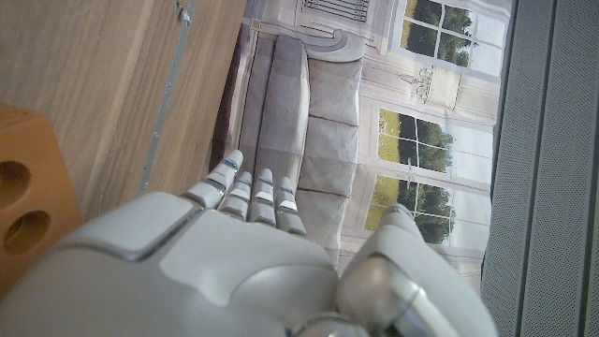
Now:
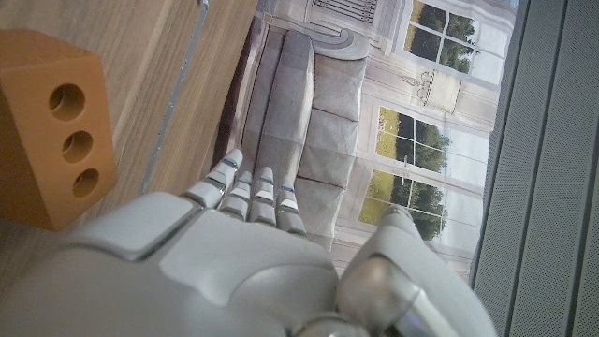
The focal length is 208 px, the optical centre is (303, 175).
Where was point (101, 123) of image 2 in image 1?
[60, 193]
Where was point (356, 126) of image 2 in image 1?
[356, 131]
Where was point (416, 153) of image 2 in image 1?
[420, 153]
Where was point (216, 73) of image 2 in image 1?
[205, 89]
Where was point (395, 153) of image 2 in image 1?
[398, 156]
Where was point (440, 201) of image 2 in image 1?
[447, 202]
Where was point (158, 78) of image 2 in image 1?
[138, 110]
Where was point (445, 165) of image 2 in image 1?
[449, 164]
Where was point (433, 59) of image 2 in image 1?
[431, 54]
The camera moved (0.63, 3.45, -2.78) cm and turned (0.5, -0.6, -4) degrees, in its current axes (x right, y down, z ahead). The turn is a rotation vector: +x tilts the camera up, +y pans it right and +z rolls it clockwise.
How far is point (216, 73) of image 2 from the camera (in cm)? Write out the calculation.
Match in image 1: (205, 89)
Lens distortion: small, but non-square pixels can throw off triangulation
Depth: about 44.7 cm
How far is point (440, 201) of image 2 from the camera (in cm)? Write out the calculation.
Match in image 1: (447, 202)
Lens distortion: small
Without the rotation = (447, 202) rotated by (-0.5, 0.6, 4) degrees = (448, 214)
Shift in y = 214 - 201 = 13 px
Pixels from centre = 214 - 175 = 39 px
Depth = (focal length * move down - pixels from centre * move ahead) / shift = (208 * 3.45 - 39 * (-2.78)) / 13 = (717.6 - (-108.42)) / 13 = 826.02 / 13 = 63.5 cm
